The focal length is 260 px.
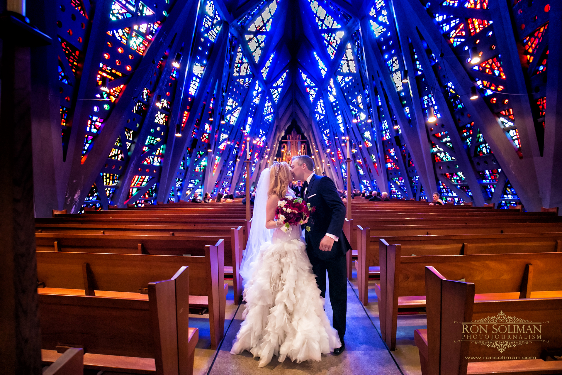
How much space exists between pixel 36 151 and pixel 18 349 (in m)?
7.06

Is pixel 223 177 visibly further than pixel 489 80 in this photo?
Yes

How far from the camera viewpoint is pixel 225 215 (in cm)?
549

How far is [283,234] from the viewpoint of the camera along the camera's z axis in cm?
248

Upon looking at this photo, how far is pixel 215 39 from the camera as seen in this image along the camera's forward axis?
1227 cm

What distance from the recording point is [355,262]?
371 cm

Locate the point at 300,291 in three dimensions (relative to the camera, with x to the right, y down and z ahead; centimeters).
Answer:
(17, 89, 225)

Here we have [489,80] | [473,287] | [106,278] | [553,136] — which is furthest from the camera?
[489,80]

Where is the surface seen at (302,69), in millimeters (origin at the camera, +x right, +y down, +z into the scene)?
(2047, -11260, 25109)

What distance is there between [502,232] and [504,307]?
10.1ft

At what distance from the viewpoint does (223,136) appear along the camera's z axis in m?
15.1

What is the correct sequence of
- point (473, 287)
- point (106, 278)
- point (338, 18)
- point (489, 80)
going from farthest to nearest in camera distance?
point (338, 18) > point (489, 80) > point (106, 278) > point (473, 287)

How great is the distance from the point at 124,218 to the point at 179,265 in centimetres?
354

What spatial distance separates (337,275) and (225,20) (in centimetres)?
1385

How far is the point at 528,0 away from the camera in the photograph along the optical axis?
5676mm

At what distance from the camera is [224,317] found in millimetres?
2732

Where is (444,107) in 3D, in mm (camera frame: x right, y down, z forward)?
(5312, -2585, 8523)

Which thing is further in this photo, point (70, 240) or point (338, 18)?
point (338, 18)

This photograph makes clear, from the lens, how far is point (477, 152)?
7.98 m

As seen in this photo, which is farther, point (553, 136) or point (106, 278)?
point (553, 136)

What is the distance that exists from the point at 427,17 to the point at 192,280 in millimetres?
10038

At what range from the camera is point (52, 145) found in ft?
19.2

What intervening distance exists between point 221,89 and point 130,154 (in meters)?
6.57
